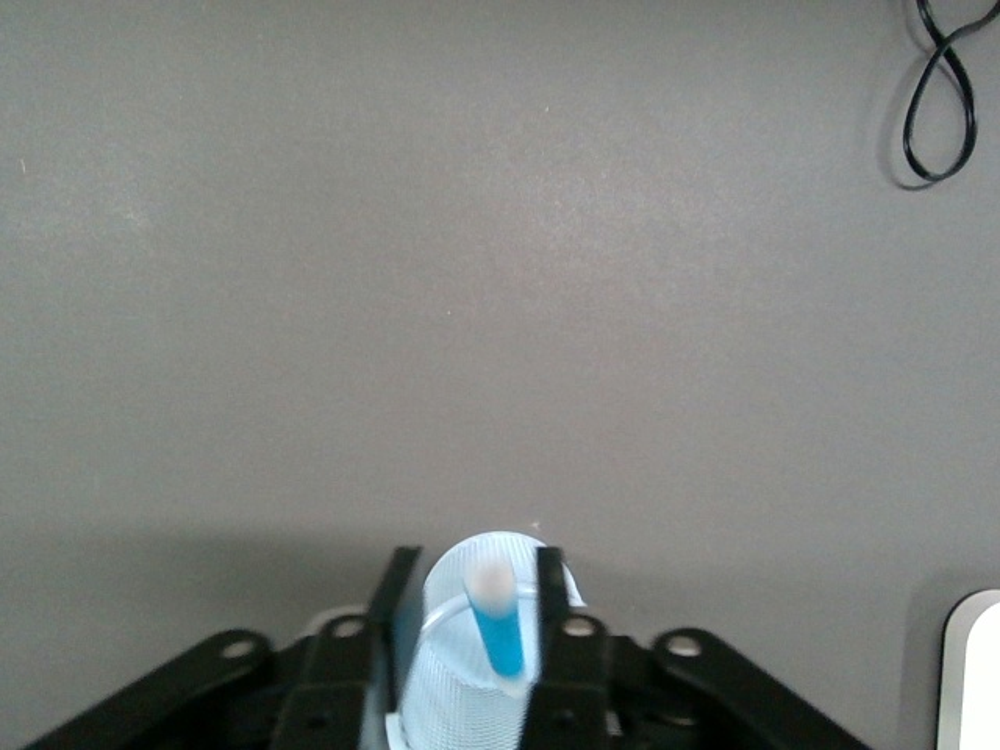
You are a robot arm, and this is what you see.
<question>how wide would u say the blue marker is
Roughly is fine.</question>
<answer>It's about 16 mm across.</answer>
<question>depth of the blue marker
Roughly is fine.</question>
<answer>Roughly 254 mm from the viewpoint.</answer>
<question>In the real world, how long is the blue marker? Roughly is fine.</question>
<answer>I'd guess 51 mm.</answer>
